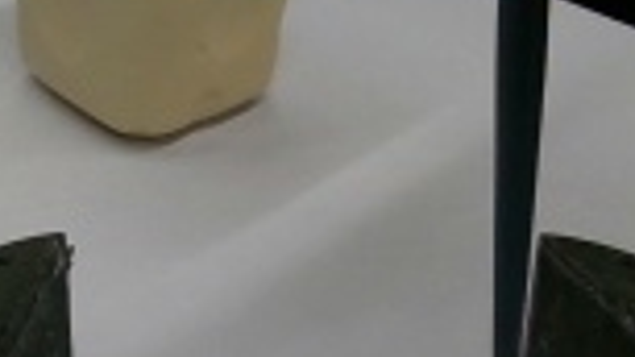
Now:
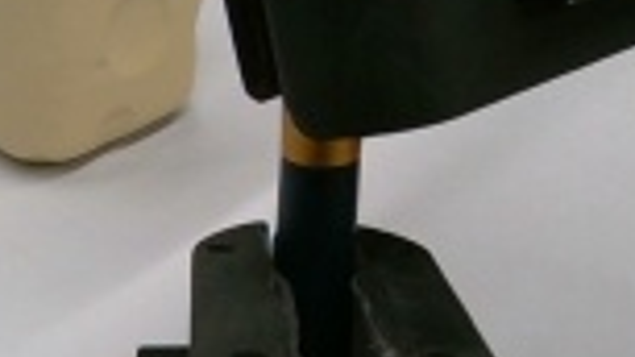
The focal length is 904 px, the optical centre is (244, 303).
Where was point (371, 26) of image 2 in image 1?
moved
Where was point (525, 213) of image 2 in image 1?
[573, 198]
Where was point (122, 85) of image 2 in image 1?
[216, 68]
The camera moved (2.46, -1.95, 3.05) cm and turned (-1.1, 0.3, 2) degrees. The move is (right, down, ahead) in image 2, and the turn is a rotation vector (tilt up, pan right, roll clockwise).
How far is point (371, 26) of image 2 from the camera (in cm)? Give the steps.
Match in image 1: it moved, so can't triangulate
Estimated depth ~ 7.0 cm
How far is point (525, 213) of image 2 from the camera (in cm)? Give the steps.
Match in image 1: (573, 198)
Lens distortion: small
Corrected for the turn = (573, 198) rotated by (1.1, -0.3, -2) degrees = (564, 169)
Shift in y = 169 - 213 = -44 px
Pixels from centre = 169 - 303 = -134 px
Depth = (focal length * move down - pixels from centre * move ahead) / shift = (904 * (-1.95) - (-134) * 3.05) / (-44) = (-1762.8 - (-408.7)) / (-44) = -1354.1 / (-44) = 30.8 cm
